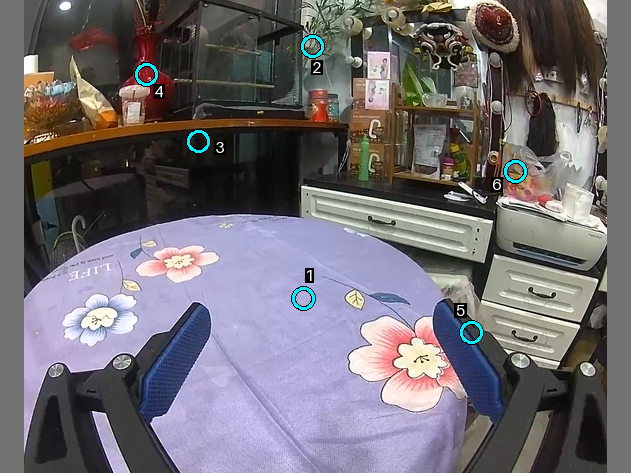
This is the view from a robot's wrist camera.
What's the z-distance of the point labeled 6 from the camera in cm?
The point labeled 6 is at a depth of 71.9 cm.
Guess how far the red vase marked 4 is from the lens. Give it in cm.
Measured from the camera, the red vase marked 4 is 78.0 cm away.
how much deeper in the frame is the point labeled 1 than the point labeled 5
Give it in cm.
The point labeled 1 is farther from the camera than the point labeled 5 by 32.0 cm.
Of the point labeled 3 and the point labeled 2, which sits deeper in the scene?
Comparing how far the point labeled 3 and the point labeled 2 are from the camera, the farther is the point labeled 3.
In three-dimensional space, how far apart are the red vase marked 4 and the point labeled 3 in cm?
The red vase marked 4 and the point labeled 3 sit about 131.7 cm from each other.
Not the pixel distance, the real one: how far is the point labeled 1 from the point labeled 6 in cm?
Straight-line distance, the point labeled 1 to the point labeled 6: 79.9 cm.
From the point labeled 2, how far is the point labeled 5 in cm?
The Euclidean distance from the point labeled 2 to the point labeled 5 measures 165.1 cm.
